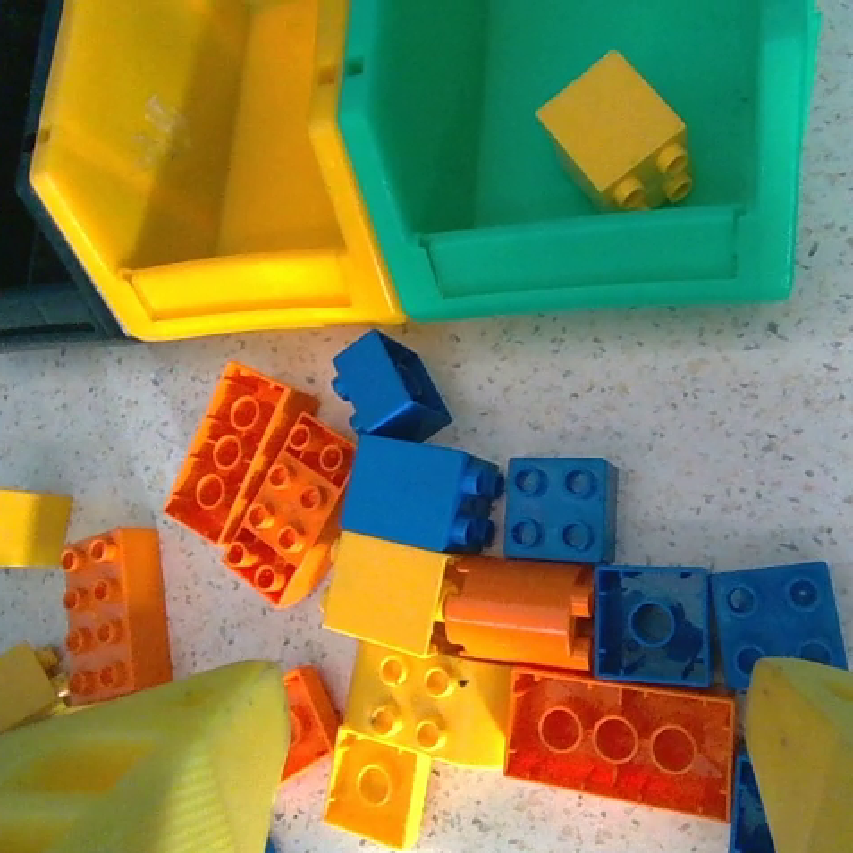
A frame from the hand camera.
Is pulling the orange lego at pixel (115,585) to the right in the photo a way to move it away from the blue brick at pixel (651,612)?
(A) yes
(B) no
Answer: (B) no
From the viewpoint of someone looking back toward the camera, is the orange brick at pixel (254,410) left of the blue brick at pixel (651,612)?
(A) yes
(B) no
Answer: (B) no
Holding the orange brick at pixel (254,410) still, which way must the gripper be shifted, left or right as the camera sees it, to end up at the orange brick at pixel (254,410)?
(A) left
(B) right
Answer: (A) left
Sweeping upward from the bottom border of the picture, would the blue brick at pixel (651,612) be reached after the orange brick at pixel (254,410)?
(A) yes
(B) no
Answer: (B) no
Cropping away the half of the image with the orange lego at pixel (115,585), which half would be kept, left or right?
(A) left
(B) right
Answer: (B) right
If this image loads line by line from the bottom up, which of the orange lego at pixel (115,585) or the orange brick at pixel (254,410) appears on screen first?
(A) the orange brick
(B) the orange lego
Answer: (B) the orange lego
